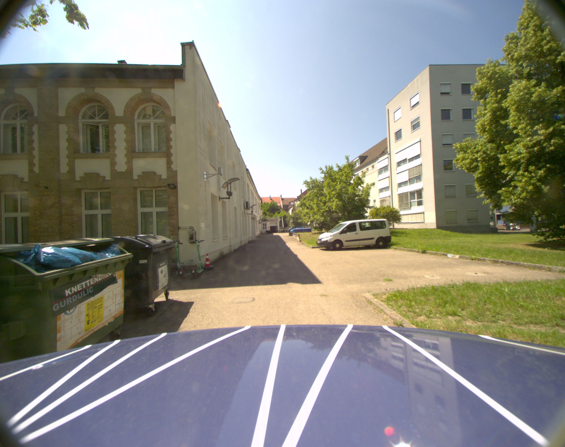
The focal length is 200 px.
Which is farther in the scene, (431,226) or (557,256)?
(431,226)

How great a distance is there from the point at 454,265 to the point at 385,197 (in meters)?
27.7

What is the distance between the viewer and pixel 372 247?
14586 mm

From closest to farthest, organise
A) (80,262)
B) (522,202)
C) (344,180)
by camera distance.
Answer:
(80,262) → (522,202) → (344,180)

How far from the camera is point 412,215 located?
27061 mm

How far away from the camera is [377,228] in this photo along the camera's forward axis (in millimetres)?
13531

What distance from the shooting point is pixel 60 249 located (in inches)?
294

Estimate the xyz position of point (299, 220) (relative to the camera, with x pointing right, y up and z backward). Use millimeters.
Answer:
(5528, 1963, -68597)

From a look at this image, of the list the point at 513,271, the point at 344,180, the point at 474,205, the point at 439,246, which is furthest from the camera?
the point at 474,205

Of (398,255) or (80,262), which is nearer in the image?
(80,262)

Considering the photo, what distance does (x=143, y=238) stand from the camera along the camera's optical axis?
27.4 feet

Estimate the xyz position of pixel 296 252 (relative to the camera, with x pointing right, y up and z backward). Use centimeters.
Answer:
(85, -179, -1310)

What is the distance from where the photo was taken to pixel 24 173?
24.5 ft

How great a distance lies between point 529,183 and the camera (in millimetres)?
8908

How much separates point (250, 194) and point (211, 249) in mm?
19307

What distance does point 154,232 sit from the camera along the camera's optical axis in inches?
312

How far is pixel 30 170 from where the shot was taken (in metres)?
7.40

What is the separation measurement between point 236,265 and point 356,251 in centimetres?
760

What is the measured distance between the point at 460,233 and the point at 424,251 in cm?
1564

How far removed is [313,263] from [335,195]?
513 inches

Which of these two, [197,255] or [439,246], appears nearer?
[197,255]

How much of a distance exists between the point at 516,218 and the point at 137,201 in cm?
1882

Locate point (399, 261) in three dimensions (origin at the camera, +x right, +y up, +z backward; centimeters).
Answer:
(507, -154, -867)
